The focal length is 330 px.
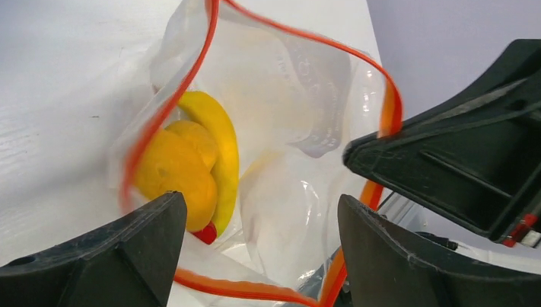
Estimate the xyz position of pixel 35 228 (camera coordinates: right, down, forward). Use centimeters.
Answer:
(-18.6, 5.9, 25.6)

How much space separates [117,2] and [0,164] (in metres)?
0.180

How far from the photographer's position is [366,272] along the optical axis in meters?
0.101

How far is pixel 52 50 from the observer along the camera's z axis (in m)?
0.277

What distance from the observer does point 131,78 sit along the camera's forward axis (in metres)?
0.323

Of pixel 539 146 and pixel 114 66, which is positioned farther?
pixel 114 66

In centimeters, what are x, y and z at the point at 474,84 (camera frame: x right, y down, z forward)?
(11.3, -3.8, 18.3)

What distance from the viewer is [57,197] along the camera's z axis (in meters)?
0.269

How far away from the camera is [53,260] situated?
0.238 feet

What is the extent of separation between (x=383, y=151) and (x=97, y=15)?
0.947ft

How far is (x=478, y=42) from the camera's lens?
2.057ft

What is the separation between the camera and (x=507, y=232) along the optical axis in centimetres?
15.8

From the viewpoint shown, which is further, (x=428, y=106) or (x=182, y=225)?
(x=428, y=106)

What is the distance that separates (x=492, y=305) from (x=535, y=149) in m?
0.146

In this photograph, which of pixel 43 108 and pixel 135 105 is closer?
pixel 43 108

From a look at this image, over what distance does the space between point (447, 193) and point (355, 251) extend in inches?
3.26

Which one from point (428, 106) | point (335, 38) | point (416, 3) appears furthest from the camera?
point (428, 106)

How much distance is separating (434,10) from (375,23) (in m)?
0.119

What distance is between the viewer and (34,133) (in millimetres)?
263

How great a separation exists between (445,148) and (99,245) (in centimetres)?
15.3

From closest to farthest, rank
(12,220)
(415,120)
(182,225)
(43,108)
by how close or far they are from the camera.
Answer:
(182,225), (415,120), (12,220), (43,108)

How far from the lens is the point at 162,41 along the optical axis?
0.343 meters

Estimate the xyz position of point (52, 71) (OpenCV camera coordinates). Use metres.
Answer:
(-0.183, -0.069, 0.276)
